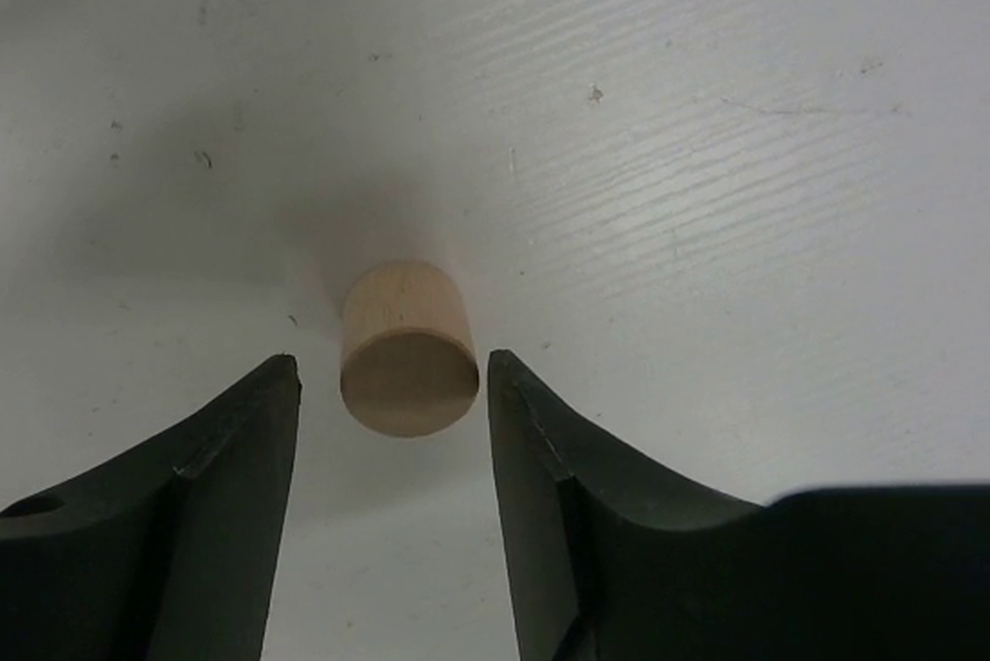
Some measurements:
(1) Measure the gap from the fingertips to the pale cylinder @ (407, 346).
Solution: 0.8 centimetres.
